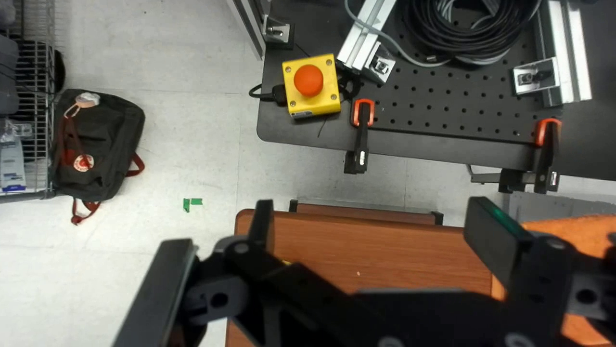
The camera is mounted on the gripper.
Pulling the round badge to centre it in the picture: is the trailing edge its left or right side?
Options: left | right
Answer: left
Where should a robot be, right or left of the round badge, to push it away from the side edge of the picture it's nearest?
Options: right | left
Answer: left
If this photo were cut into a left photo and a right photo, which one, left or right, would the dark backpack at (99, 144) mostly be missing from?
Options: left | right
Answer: right
